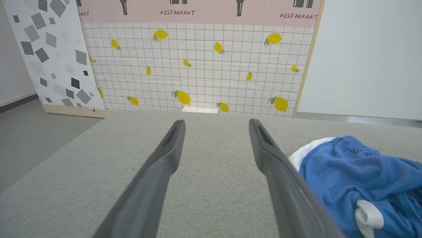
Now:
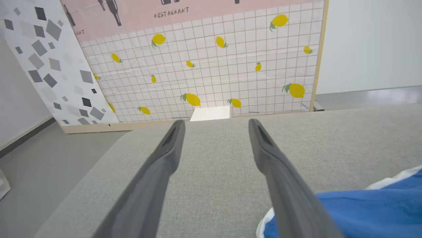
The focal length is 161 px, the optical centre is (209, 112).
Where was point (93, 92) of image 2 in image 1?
[85, 74]
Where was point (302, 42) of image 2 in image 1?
[291, 61]
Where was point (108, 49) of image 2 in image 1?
[109, 34]
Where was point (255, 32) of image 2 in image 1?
[251, 44]
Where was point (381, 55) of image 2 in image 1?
[358, 85]
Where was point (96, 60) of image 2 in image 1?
[94, 43]
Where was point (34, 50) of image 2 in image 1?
[32, 21]
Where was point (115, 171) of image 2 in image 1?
[102, 140]
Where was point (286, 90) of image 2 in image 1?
[272, 103]
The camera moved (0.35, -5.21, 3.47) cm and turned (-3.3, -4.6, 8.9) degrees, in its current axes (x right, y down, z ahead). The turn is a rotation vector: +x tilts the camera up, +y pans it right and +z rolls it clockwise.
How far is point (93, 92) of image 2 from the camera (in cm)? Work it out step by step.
In image 1: (85, 74)
Lens distortion: small
Without the rotation = (85, 74) rotated by (3.3, 4.6, -8.9) degrees = (98, 84)
Parallax in y = 84 − 92 = -8 px, too small to triangulate
Estimated depth ≈ 102.9 cm
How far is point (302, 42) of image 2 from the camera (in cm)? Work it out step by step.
In image 1: (291, 61)
Lens distortion: small
Without the rotation = (291, 61) rotated by (3.3, 4.6, -8.9) degrees = (300, 34)
Parallax in y = 34 − 42 = -8 px, too small to triangulate
Estimated depth ≈ 74.6 cm
